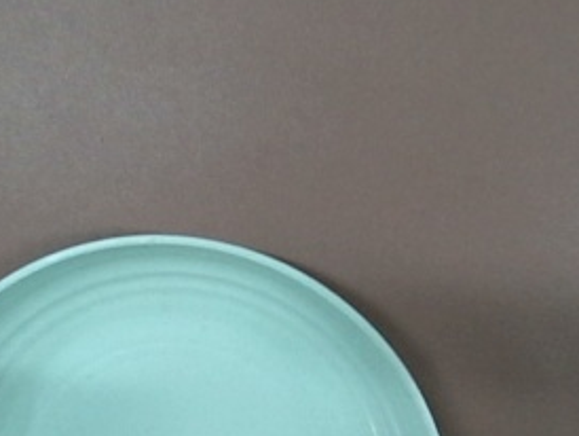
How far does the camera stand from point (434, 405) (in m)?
0.298

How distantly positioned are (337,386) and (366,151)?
0.278 ft

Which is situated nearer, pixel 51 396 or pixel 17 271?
pixel 17 271

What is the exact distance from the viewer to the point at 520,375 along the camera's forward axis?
0.297m

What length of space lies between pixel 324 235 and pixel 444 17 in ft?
0.285

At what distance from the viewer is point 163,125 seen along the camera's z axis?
299 mm

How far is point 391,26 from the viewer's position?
0.973 ft

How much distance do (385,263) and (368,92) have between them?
0.061m

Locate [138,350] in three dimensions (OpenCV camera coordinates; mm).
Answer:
(-55, 48, 296)

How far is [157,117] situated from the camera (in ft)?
0.980

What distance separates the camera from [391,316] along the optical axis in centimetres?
29.8

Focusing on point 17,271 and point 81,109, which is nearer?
point 17,271

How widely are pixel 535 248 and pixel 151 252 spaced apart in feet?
0.450

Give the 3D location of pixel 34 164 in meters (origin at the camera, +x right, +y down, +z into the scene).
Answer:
(-0.092, -0.019, 0.300)

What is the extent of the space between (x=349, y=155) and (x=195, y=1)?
0.076 m

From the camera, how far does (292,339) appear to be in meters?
0.292

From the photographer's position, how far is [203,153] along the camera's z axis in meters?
0.299

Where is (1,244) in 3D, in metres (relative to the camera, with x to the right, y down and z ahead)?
(-0.105, 0.010, 0.301)

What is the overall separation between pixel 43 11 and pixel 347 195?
0.126 metres

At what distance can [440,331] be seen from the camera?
298 millimetres
